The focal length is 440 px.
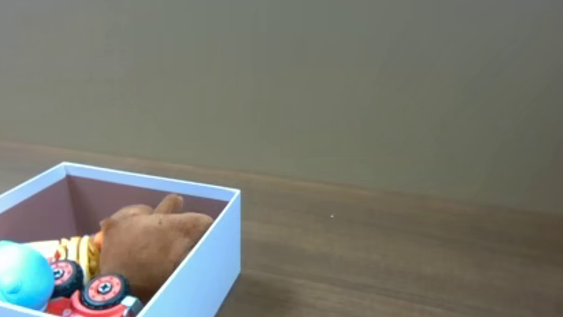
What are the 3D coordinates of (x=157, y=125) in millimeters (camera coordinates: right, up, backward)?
(-187, 50, -674)

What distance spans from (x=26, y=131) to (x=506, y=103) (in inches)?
28.66

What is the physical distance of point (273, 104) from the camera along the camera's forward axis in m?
0.618

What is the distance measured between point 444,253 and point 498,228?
0.104 m

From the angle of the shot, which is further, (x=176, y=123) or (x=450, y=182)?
(x=176, y=123)

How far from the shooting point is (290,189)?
617 mm

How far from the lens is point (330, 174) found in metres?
0.637

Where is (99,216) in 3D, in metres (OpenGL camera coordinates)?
(-0.188, -0.060, -0.451)

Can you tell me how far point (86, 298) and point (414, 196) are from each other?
0.448m

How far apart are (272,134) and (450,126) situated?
23.7 cm

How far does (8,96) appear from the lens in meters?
0.720

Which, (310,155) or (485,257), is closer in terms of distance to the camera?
(485,257)

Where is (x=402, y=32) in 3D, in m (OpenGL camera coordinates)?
(0.145, 0.151, -0.546)

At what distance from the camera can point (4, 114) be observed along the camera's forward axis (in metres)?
0.736

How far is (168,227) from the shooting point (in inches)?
13.94

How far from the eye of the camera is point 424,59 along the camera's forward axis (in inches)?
21.69

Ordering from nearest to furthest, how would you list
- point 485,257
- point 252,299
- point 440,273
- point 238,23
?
1. point 252,299
2. point 440,273
3. point 485,257
4. point 238,23

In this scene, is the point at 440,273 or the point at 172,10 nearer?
the point at 440,273

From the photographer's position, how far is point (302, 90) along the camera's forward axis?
60.2cm

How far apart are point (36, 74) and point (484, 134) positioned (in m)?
0.659

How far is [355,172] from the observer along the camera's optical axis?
626 mm

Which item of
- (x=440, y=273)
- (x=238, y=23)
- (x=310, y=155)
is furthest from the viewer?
(x=310, y=155)

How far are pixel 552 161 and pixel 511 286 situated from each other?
0.688 ft
